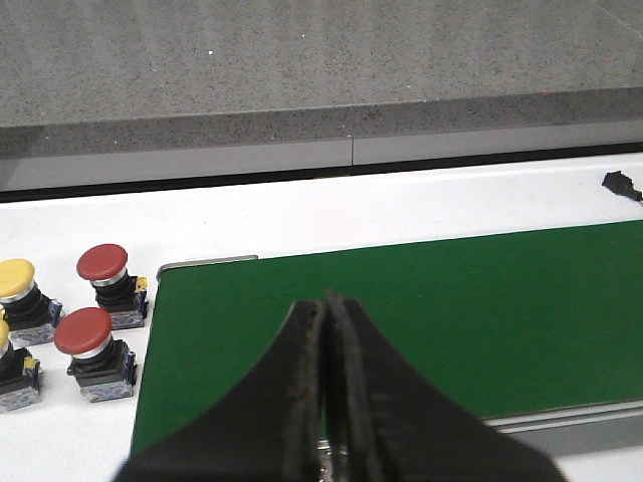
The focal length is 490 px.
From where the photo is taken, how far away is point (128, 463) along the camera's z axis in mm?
55

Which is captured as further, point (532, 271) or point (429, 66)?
point (429, 66)

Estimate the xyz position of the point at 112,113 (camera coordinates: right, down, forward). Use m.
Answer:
(-0.218, -0.108, 0.514)

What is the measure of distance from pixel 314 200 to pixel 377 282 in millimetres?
199

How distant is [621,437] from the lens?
336 millimetres

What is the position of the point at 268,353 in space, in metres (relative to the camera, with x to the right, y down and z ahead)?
(-0.010, 0.025, 0.090)

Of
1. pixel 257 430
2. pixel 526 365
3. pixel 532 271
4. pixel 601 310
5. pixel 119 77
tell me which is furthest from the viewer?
pixel 119 77

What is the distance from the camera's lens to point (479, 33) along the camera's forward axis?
64.4 cm

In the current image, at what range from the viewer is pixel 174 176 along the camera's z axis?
1.876 feet

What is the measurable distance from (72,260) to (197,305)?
205 millimetres

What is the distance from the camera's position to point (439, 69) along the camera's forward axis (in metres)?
0.57

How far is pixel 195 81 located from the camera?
562 millimetres

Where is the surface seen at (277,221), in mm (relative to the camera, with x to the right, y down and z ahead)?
(-48, 3, 529)

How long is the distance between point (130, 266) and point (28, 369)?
13.8 cm

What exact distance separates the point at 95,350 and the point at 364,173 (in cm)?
35.7

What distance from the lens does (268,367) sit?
0.274ft

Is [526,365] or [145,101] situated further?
[145,101]

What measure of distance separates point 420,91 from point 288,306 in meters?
0.29

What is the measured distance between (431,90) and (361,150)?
0.329 ft

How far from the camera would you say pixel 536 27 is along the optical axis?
0.65m

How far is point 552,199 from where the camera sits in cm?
54.1

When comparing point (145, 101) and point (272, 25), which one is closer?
point (145, 101)

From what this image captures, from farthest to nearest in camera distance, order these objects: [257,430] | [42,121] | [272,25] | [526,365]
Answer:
[272,25], [42,121], [526,365], [257,430]
